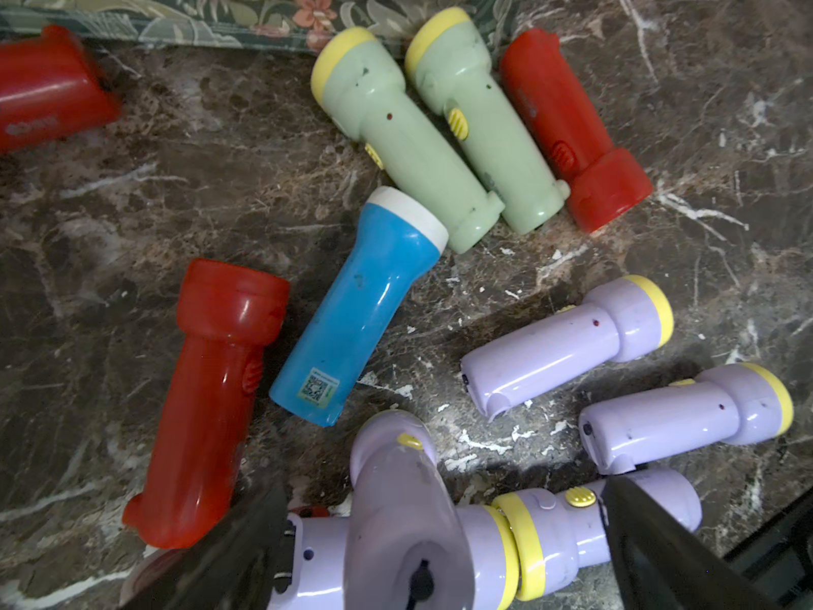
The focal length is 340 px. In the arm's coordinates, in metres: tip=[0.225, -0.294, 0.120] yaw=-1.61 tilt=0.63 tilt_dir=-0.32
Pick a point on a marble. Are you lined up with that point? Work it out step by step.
Marble: at (767, 102)
Where the gripper would land if lowered straight down: (440, 493)
Offset right in the image ≈ 0.298 m
Offset up in the image ≈ 0.231 m
Image right, in the arm's axes = (cos(yaw), sin(yaw)) = (cos(-1.61), sin(-1.61)) = (-0.039, -0.999)
Image up, in the arm's axes = (-sin(yaw), cos(yaw)) = (0.999, -0.039)
Move = offset right × image right + offset up × image up = 0.298 × (-0.039, -0.999) + 0.231 × (0.999, -0.039) = (0.219, -0.307) m
Goal = tip + move = (0.225, -0.294) + (0.219, -0.307) = (0.444, -0.601) m
Length of the move = √(0.219² + (-0.307)²) = 0.377 m
Lined up (within 0.02 m)? 0.377 ≥ 0.02, so no
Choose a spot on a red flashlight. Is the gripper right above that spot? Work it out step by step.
Red flashlight: at (601, 170)
Where the gripper would land if lowered straight down: (440, 493)
Offset right in the image ≈ 0.111 m
Offset up in the image ≈ 0.138 m
Image right, in the arm's axes = (cos(yaw), sin(yaw)) = (cos(-1.61), sin(-1.61)) = (-0.039, -0.999)
Image up, in the arm's axes = (-sin(yaw), cos(yaw)) = (0.999, -0.039)
Move = offset right × image right + offset up × image up = 0.111 × (-0.039, -0.999) + 0.138 × (0.999, -0.039) = (0.134, -0.116) m
Goal = tip + move = (0.225, -0.294) + (0.134, -0.116) = (0.359, -0.410) m
Length of the move = √(0.134² + (-0.116)²) = 0.177 m
Lined up (within 0.02 m)? 0.177 ≥ 0.02, so no
